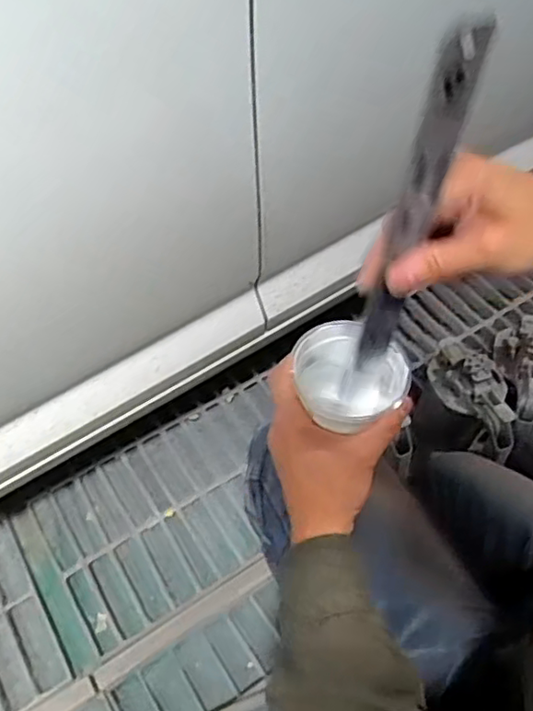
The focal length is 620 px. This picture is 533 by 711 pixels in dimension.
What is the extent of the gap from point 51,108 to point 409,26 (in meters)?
0.387

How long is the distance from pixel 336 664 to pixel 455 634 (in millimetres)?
161

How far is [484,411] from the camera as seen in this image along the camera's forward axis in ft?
2.893

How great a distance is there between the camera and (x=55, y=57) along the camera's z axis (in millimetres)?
611

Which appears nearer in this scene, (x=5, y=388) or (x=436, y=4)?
(x=436, y=4)

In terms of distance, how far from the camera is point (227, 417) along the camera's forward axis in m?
1.068

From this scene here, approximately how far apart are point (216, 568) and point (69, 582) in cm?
21.4

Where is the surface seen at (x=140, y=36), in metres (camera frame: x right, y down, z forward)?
(-0.116, -0.293, 0.569)

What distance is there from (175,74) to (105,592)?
0.702 m

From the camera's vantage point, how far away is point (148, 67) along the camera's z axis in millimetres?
600

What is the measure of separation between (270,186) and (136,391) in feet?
0.940

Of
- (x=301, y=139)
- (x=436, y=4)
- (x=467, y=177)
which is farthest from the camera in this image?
(x=301, y=139)

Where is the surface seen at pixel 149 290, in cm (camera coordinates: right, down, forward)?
(-16.7, -9.3, 88.8)

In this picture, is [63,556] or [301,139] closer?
[301,139]

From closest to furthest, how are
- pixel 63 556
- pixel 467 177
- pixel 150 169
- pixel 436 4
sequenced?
pixel 467 177
pixel 436 4
pixel 150 169
pixel 63 556

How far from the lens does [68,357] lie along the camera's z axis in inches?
36.30

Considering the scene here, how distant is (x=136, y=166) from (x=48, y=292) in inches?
9.37

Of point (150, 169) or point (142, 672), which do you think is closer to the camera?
point (150, 169)

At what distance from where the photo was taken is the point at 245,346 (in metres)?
0.789

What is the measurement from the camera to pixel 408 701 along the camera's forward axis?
15.15 inches

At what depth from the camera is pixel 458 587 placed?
52.7 cm

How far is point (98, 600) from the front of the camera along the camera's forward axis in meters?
0.896

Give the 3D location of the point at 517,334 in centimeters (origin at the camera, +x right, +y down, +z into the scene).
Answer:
(37.8, -3.2, 93.1)
